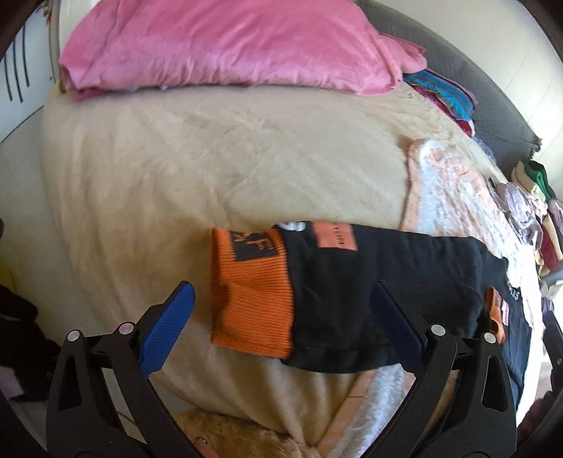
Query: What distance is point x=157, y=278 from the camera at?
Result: It's about 13.4 centimetres away.
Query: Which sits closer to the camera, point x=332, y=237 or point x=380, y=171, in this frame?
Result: Point x=332, y=237 is the nearer one.
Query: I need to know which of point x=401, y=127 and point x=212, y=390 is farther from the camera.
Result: Probably point x=401, y=127.
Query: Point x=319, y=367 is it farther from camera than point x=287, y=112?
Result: nope
